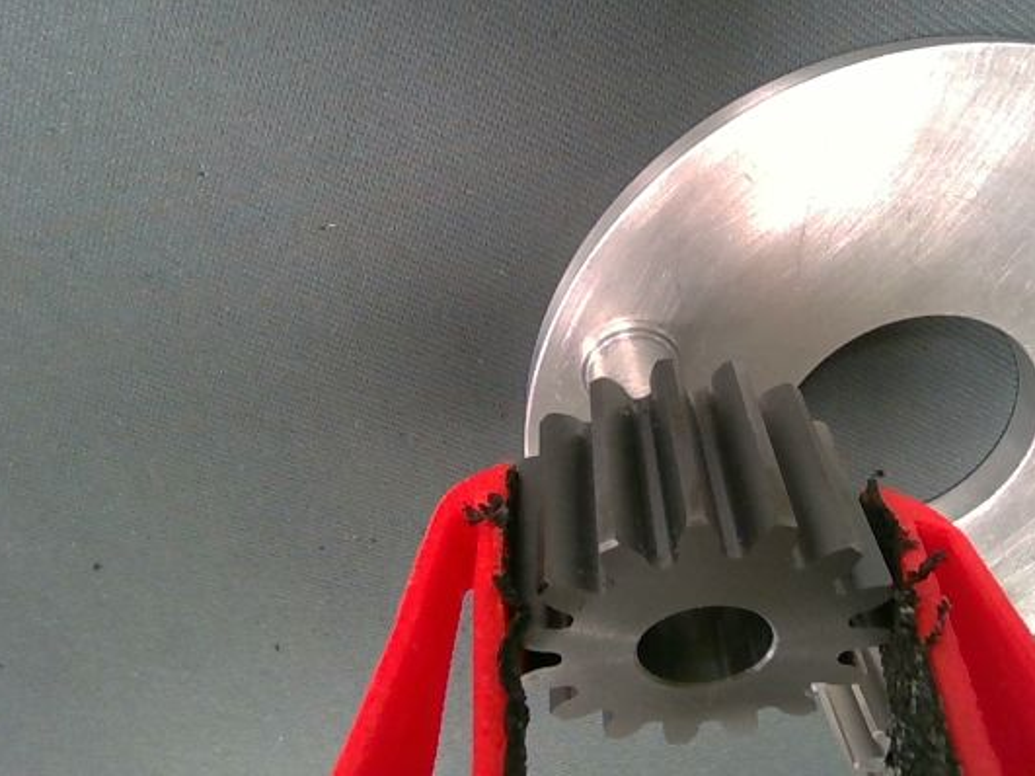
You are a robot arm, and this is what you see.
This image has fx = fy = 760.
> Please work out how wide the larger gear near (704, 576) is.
3.6 cm
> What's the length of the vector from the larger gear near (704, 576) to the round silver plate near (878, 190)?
6.9 cm
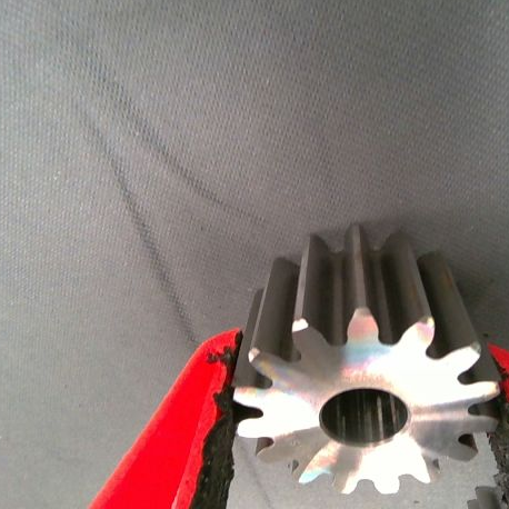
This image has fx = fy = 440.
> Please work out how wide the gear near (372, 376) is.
4.6 cm
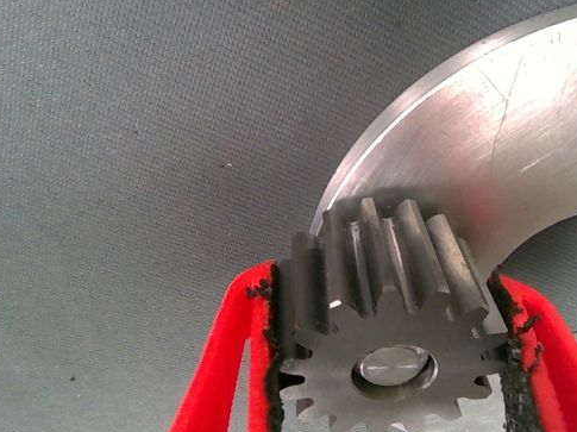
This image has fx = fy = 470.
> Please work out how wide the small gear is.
3.9 cm
